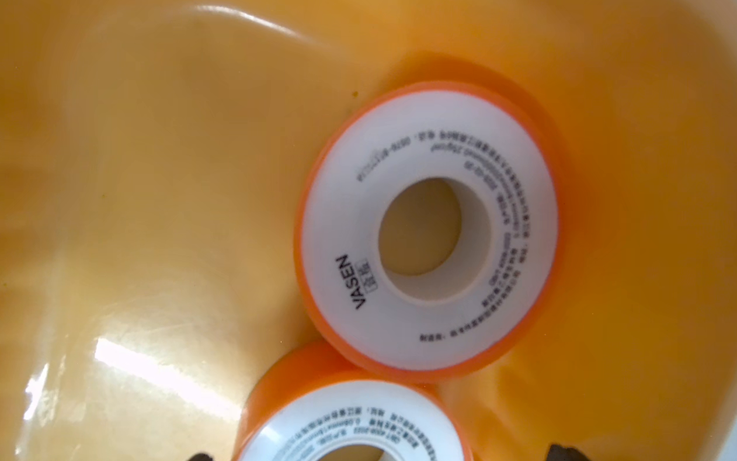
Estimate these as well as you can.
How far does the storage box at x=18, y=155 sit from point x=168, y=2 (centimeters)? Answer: I get 5.2 cm.
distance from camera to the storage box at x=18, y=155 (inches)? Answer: 4.0 in from the camera.
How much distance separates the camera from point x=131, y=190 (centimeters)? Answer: Looks like 11.3 cm.
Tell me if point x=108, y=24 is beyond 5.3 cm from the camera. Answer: Yes
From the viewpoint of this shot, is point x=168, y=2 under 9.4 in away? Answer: Yes
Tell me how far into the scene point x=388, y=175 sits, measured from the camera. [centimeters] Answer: About 9.9 cm.
